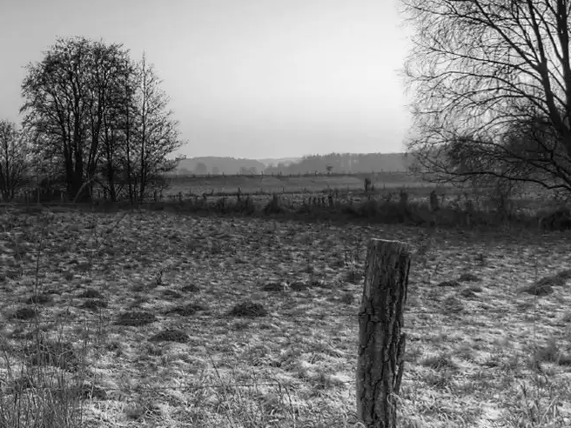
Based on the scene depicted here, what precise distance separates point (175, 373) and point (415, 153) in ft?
51.7

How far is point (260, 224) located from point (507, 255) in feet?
33.9

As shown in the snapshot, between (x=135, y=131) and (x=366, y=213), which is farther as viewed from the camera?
(x=135, y=131)

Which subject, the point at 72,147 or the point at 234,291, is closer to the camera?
the point at 234,291

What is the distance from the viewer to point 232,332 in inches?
341

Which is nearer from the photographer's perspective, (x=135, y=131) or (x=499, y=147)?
(x=499, y=147)

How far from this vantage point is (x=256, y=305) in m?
10.2

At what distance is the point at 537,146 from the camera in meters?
21.2

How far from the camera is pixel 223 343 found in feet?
26.5

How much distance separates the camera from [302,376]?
6834 mm

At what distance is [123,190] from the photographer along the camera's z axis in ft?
135

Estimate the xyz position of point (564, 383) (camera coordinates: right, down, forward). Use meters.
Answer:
(2.38, 1.53, 6.85)

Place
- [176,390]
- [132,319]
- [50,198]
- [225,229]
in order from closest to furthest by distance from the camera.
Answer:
[176,390]
[132,319]
[225,229]
[50,198]

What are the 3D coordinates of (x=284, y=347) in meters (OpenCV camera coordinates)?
(-0.10, 1.54, 7.97)

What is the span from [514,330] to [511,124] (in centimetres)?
1256

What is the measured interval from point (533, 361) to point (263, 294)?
4.82m

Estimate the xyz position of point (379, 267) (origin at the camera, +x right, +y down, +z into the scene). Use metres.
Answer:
(0.44, 0.28, 3.75)

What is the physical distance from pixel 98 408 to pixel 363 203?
2762 centimetres

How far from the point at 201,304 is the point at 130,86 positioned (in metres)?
32.0

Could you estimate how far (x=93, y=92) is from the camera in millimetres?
39752

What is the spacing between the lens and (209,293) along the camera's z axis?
1152 cm

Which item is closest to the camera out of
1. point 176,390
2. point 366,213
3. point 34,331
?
point 176,390

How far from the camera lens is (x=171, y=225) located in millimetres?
24259
